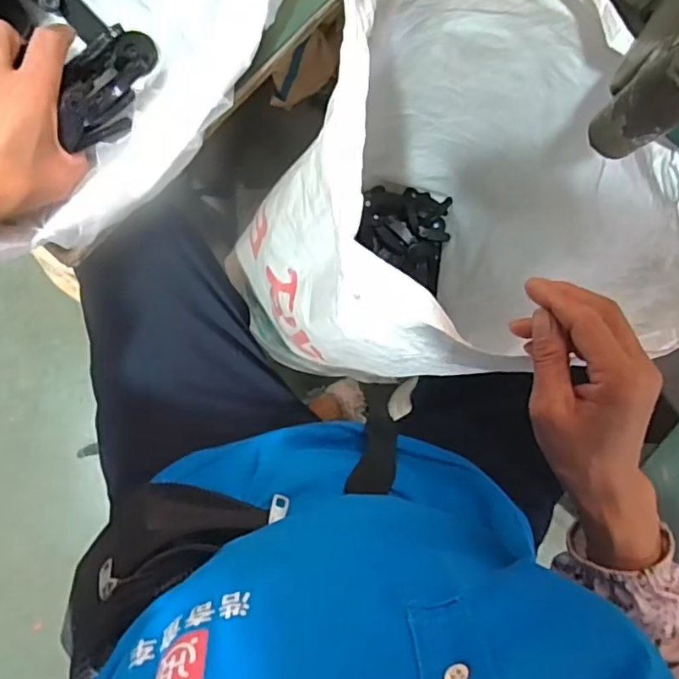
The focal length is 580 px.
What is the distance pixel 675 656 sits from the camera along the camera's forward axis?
335mm

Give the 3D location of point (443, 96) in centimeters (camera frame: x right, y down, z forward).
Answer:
(13.2, -30.7, 71.1)

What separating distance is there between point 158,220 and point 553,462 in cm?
41.6

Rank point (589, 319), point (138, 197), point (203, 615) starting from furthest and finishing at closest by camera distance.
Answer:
1. point (138, 197)
2. point (589, 319)
3. point (203, 615)

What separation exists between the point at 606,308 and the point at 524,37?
0.350 meters

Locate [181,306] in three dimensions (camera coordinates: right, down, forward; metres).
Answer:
(-0.150, -0.032, 0.556)

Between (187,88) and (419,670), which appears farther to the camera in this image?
(187,88)

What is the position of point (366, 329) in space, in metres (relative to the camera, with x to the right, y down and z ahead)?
(0.021, -0.008, 0.434)

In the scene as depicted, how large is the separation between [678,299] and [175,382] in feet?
1.417

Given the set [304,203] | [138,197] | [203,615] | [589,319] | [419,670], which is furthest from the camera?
[304,203]

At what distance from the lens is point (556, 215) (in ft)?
2.221

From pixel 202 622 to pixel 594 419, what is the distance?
0.226 m

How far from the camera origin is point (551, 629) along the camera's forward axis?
25.3 cm

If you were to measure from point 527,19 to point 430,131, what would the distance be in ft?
0.933

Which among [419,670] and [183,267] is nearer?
[419,670]

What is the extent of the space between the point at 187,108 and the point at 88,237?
116mm

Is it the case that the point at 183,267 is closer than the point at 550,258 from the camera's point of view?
Yes

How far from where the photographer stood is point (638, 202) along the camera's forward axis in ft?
1.706

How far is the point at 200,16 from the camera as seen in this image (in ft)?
1.394

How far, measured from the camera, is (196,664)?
0.219 meters

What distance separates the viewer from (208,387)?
548 mm

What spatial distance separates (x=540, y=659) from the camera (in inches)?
9.12

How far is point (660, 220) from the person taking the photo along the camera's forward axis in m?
0.481
